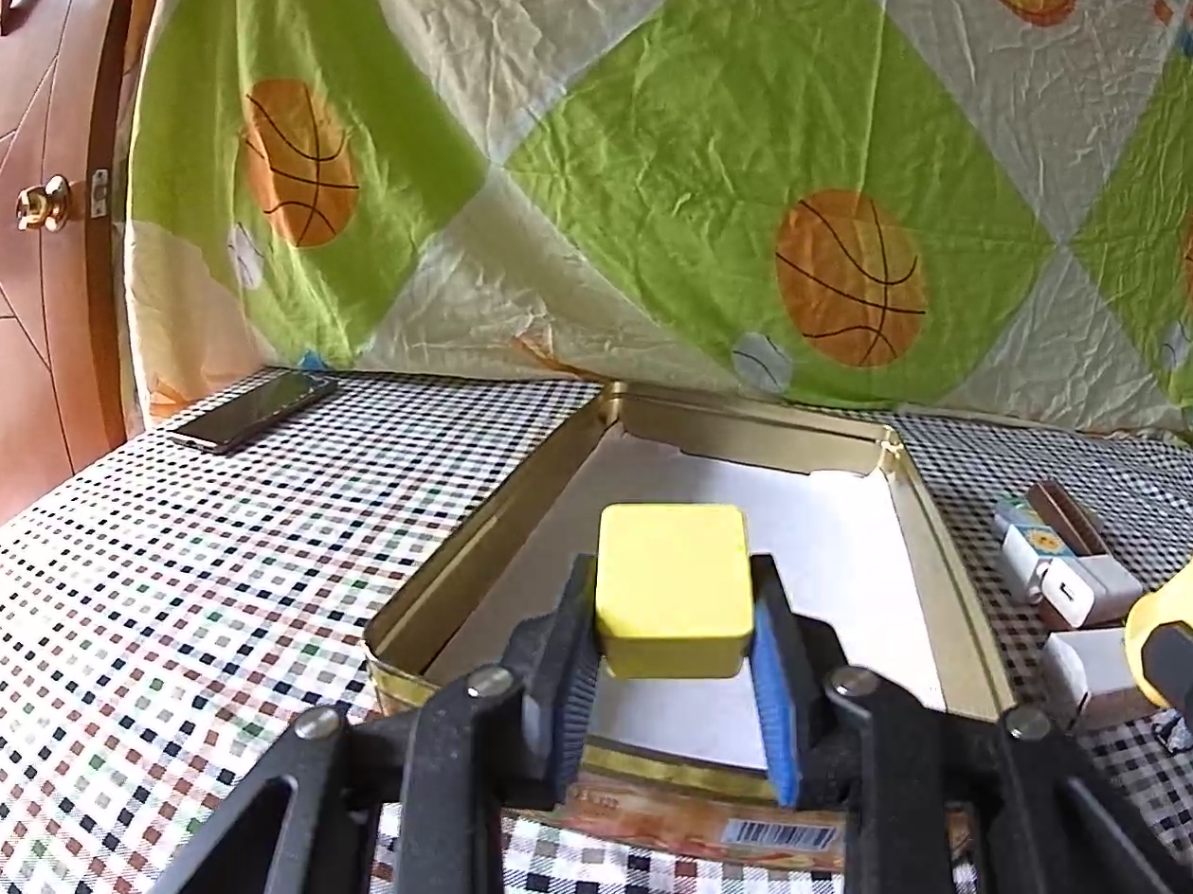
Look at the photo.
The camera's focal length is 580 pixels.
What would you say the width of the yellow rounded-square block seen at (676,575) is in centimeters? 2.8
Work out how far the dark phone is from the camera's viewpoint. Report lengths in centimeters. 34.6
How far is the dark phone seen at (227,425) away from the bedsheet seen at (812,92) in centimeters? 53.8
